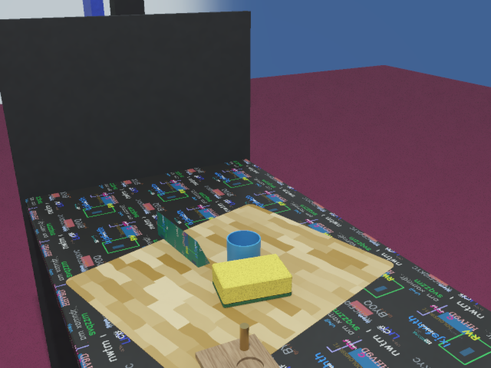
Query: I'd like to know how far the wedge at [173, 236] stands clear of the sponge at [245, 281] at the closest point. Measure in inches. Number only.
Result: 2.2
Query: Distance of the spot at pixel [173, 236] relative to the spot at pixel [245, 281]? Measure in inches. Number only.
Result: 8.5
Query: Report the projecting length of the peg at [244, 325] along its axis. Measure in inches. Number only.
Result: 1.4
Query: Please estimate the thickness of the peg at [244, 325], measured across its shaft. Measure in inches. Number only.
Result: 0.5
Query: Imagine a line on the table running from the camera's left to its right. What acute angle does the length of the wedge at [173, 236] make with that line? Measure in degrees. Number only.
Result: 54
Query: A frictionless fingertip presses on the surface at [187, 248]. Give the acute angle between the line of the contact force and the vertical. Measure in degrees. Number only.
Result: 90
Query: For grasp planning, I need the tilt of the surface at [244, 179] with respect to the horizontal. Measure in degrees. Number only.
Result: 0
